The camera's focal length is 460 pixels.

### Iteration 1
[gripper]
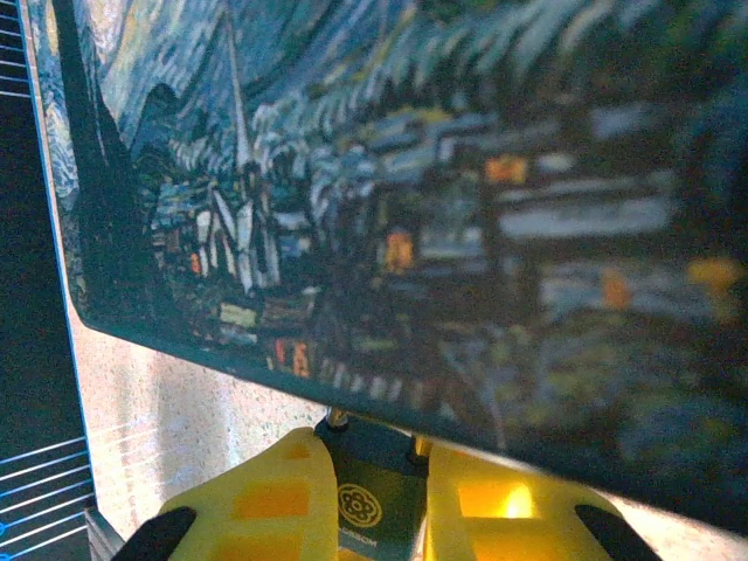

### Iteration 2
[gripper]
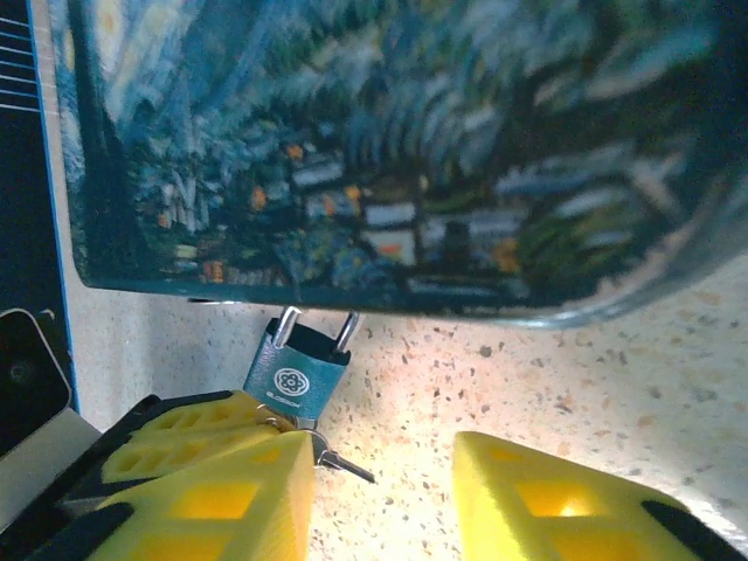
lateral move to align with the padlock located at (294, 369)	24 mm left.
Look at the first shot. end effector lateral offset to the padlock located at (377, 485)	1 mm left.
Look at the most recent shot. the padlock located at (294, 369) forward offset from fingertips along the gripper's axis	33 mm.
